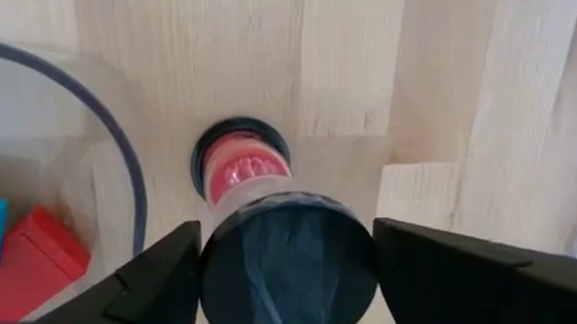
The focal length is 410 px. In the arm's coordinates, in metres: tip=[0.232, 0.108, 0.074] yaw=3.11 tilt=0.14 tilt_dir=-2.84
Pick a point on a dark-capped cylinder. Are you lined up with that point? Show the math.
Dark-capped cylinder: pixel (287, 275)
Going straight down, the gripper lands at: (292, 241)
Offset right in the picture ≈ -0.005 m
Offset up in the picture ≈ -0.002 m
Picture right, in the arm's axes = (cos(yaw), sin(yaw)) = (cos(3.11), sin(3.11)) = (-1.000, 0.032)
Picture up, in the arm's axes = (-sin(yaw), cos(yaw)) = (-0.032, -1.000)
Move = offset right × picture right + offset up × picture up = -0.005 × (-1.000, 0.032) + (-0.002) × (-0.032, -1.000) = (0.005, 0.002) m
Goal = tip + move = (0.232, 0.108) + (0.005, 0.002) = (0.237, 0.110) m
Length of the move = √(0.005² + 0.002²) = 0.005 m
Lined up (within 0.02 m)? 0.005 < 0.02, so yes
